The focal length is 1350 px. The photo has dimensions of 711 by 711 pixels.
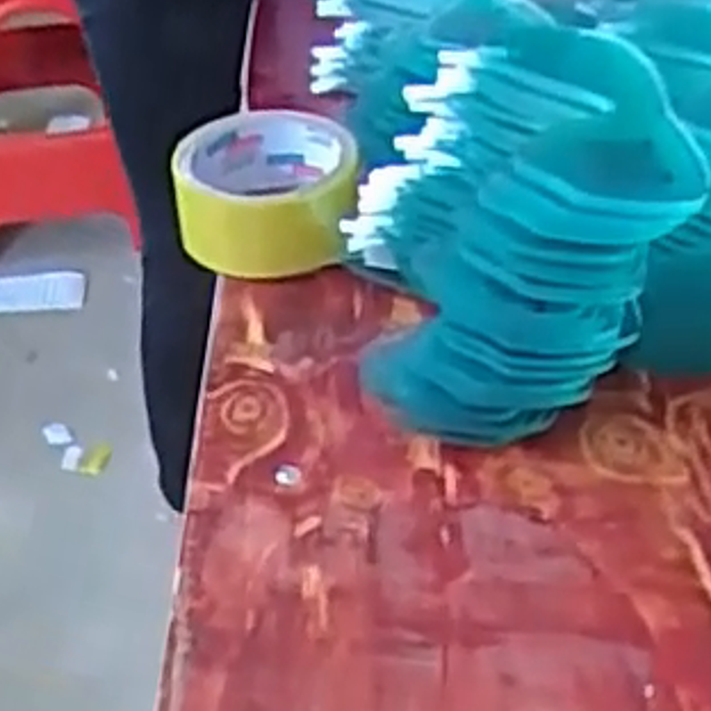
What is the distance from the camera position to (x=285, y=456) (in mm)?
565

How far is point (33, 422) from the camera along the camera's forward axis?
161.3 cm

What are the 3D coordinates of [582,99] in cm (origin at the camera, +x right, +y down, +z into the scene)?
(9.7, -11.0, 59.0)

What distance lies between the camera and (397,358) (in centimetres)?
58.6

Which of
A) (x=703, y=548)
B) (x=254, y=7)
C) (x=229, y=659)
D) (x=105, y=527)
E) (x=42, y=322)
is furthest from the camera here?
(x=42, y=322)

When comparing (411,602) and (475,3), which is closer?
(411,602)

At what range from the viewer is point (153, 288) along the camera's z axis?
3.755 ft

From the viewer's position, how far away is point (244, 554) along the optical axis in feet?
1.710

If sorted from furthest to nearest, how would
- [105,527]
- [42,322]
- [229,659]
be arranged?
[42,322] > [105,527] > [229,659]

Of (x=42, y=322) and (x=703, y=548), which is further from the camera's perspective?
(x=42, y=322)

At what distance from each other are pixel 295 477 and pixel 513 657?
0.397 feet

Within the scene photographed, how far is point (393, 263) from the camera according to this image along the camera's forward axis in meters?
0.656

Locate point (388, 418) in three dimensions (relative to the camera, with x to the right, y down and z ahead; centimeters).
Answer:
(1.4, 2.7, 58.6)

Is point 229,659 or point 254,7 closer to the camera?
point 229,659

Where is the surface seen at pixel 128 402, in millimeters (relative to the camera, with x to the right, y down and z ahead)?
(-264, 54, 1551)

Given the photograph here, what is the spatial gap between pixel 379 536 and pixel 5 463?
3.861 feet

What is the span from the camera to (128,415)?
1.533 meters

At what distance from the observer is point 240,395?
598 millimetres

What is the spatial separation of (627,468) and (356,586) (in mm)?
135

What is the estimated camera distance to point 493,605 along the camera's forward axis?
20.15 inches

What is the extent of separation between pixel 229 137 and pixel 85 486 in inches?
35.51

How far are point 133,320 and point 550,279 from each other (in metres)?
1.207

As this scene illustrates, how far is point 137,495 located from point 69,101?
78.4 cm
